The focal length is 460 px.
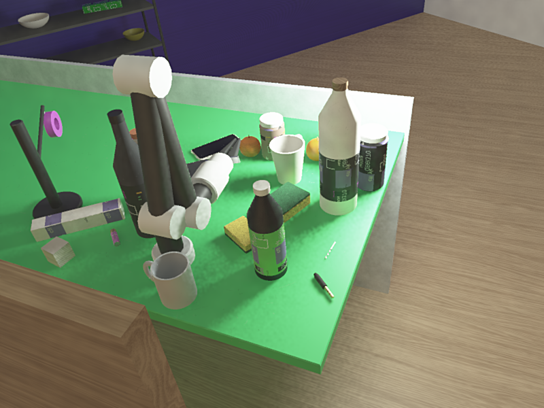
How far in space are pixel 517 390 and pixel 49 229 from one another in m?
1.437

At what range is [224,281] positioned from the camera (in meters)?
0.926

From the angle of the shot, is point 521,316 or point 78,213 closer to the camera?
point 78,213

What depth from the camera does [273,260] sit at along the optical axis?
0.883 m

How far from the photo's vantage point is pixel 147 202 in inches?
34.64

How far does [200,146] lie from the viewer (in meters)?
1.325

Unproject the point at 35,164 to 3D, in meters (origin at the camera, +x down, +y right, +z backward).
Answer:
(-0.092, -0.549, -1.056)

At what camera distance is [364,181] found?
1094 mm

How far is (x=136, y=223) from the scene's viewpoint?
40.36 inches

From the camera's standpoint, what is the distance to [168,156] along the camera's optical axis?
2.782 feet

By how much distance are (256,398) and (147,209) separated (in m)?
0.870

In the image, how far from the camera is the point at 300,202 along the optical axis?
1.064 m

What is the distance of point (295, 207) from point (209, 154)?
0.358m

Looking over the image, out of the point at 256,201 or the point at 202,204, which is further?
the point at 202,204

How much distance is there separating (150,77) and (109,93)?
103.3 centimetres

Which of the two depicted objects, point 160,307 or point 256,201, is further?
point 160,307

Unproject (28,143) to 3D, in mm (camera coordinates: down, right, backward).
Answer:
(-137, -547, -1025)
